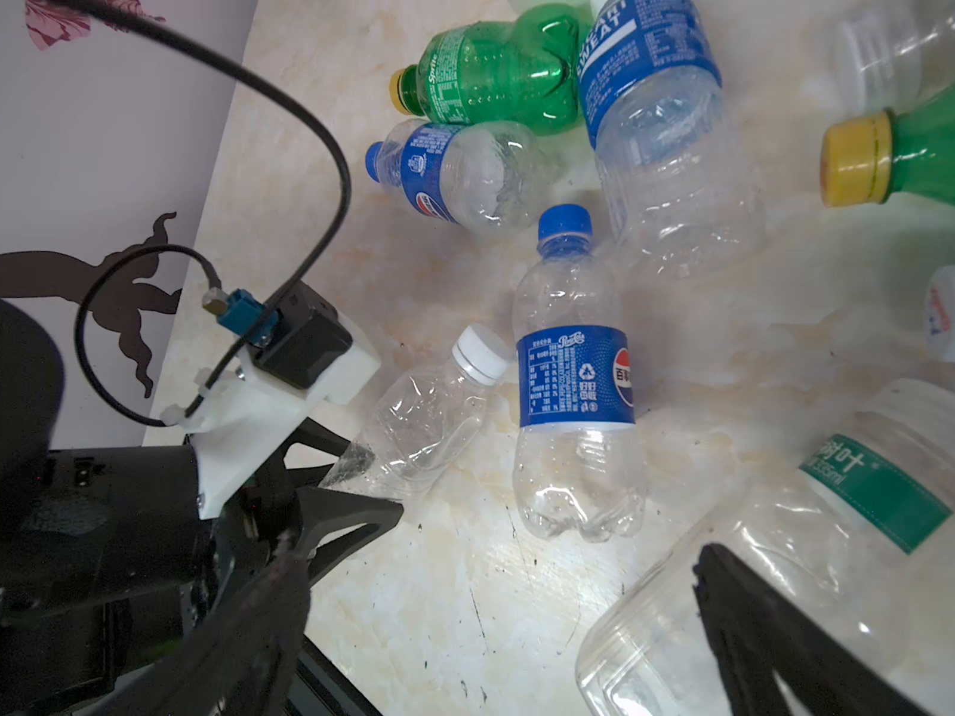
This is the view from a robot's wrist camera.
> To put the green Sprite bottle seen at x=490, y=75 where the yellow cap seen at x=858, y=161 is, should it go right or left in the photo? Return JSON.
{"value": "right"}
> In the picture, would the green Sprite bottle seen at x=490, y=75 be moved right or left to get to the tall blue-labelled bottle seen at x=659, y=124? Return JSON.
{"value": "right"}
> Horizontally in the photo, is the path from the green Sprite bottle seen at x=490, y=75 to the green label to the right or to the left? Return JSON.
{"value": "right"}
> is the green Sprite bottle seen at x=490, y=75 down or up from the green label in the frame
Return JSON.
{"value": "up"}
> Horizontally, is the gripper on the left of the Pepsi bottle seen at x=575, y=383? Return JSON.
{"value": true}
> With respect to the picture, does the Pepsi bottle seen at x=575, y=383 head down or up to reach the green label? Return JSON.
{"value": "down"}
